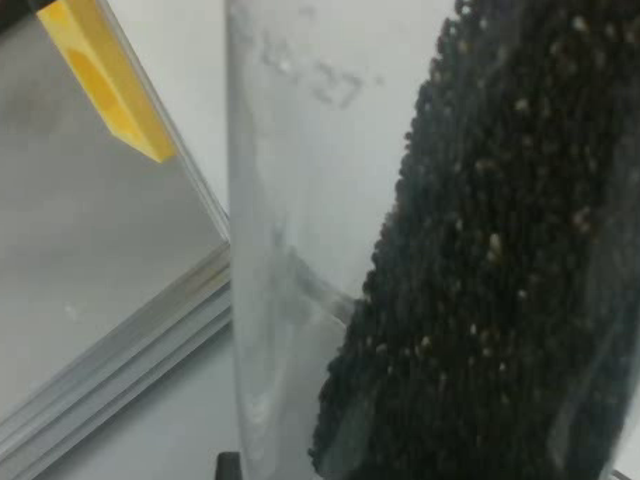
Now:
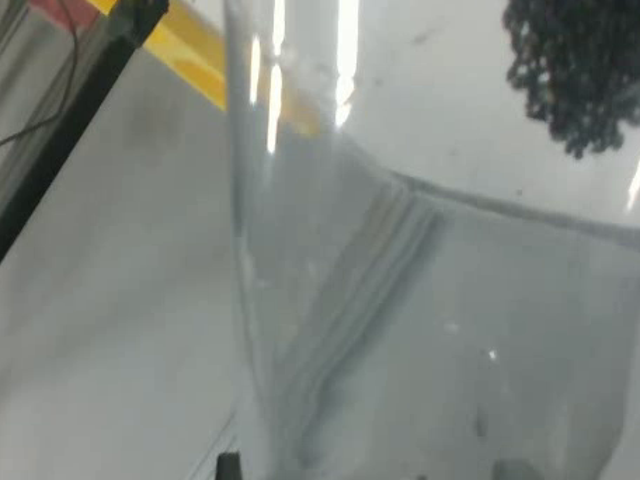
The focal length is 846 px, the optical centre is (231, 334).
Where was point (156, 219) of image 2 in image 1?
[1, 203]
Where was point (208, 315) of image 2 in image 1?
[21, 313]
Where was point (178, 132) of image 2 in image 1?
[53, 128]
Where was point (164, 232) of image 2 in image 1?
[5, 218]
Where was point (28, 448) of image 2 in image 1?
out of view
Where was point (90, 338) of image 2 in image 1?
out of view
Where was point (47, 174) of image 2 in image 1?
out of view
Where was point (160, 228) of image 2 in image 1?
[2, 213]
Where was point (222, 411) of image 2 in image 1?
[2, 413]
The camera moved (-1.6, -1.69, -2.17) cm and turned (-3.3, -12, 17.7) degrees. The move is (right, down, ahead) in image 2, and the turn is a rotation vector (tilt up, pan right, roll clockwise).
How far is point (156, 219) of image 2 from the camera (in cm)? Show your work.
In image 1: (1, 203)
Lens distortion: small
Corrected for the turn = (1, 203) rotated by (3.3, 12, -17.7) degrees = (145, 207)
Disparity in y = 207 - 219 = -12 px
Pixels from centre = 207 - 334 = -127 px
Depth = (focal length * move down - pixels from centre * move ahead) / disparity = (846 * (-1.69) - (-127) * (-2.17)) / (-12) = (-1429.74 - 275.59) / (-12) = -1705.33 / (-12) = 142.1 cm
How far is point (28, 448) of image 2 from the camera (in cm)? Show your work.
In image 1: out of view, so can't triangulate
Estimated depth ≈ 141.5 cm
